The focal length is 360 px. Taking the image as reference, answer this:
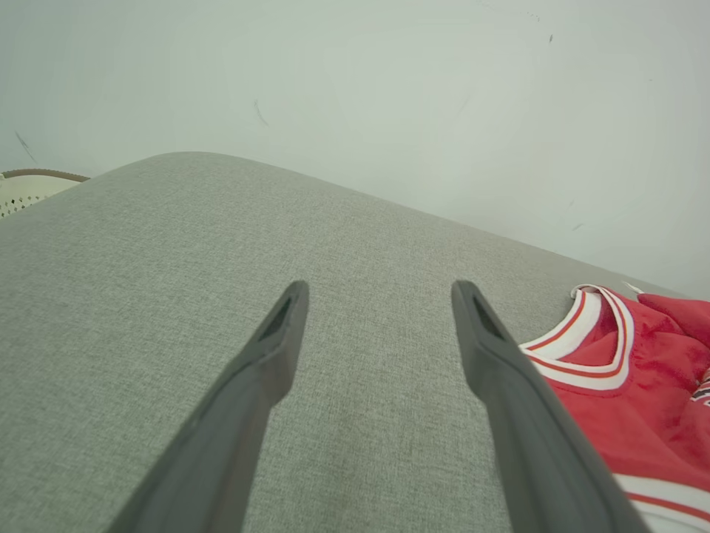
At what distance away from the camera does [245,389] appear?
0.07 meters

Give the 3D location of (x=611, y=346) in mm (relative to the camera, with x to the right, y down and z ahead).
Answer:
(188, 59, 256)

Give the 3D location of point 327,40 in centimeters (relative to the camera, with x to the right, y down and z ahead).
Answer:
(-4.1, -31.8, 49.8)

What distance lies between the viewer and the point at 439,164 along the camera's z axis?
560 mm

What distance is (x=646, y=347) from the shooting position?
0.866 feet

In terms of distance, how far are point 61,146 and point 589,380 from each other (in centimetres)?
83.3

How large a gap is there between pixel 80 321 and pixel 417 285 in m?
0.21

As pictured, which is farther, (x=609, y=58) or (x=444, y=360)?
(x=609, y=58)

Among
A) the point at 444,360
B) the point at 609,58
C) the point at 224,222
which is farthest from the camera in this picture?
the point at 609,58

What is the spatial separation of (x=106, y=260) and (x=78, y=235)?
0.04 m

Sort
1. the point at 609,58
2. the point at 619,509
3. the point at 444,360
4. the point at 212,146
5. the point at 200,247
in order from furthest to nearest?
the point at 212,146
the point at 609,58
the point at 200,247
the point at 444,360
the point at 619,509

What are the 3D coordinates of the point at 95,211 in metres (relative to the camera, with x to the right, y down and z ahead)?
(-0.202, -0.043, 0.283)

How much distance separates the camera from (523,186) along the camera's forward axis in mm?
558

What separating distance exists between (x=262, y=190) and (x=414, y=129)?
287 mm

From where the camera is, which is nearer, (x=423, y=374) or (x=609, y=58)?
(x=423, y=374)

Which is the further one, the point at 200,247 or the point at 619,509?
the point at 200,247

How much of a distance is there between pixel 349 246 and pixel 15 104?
706 mm

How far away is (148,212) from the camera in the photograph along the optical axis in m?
0.29

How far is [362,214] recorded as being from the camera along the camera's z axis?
0.36 metres

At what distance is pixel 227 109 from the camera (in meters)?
0.56

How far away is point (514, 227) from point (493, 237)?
0.21 meters

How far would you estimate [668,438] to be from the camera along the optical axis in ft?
0.65

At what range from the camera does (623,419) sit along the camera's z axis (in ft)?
0.65
